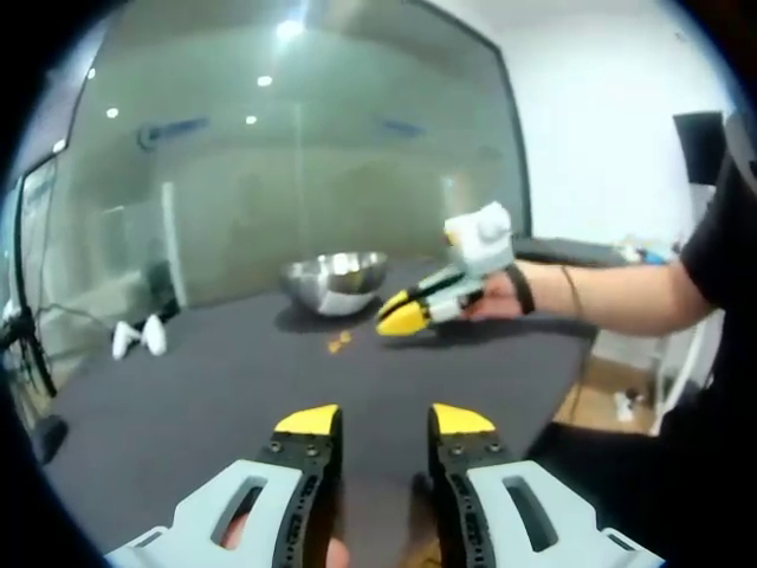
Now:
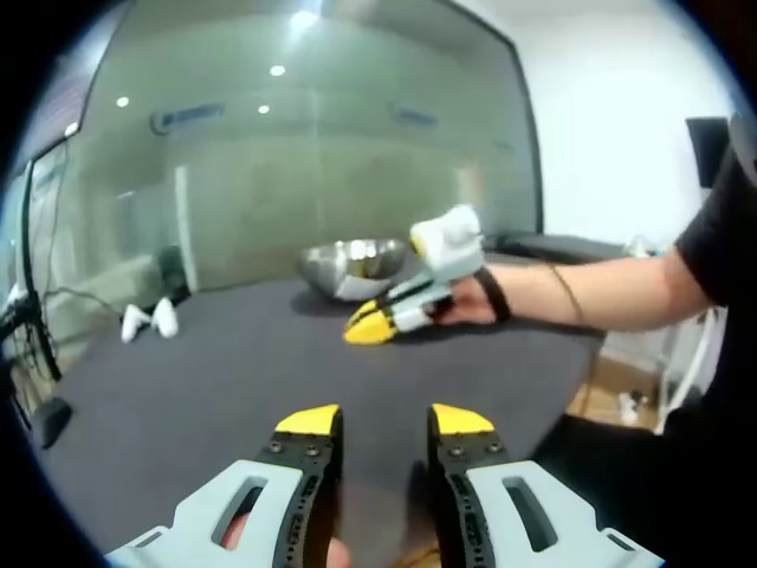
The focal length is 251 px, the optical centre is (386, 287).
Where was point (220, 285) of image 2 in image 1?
[209, 300]
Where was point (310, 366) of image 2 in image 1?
[295, 383]
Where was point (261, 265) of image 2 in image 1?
[249, 279]
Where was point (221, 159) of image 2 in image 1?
[208, 172]
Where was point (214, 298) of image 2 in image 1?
[203, 314]
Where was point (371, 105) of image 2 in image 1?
[356, 116]
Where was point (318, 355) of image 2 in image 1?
[303, 372]
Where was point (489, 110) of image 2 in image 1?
[474, 117]
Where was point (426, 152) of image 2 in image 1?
[412, 161]
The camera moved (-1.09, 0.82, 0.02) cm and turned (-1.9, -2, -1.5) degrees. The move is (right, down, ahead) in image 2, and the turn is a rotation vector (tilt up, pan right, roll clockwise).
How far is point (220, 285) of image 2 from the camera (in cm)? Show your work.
In image 1: (209, 300)
Lens distortion: too large to triangulate
Depth: about 64.3 cm
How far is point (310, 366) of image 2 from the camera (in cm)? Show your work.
In image 1: (295, 383)
Lens distortion: too large to triangulate
Depth: about 25.2 cm
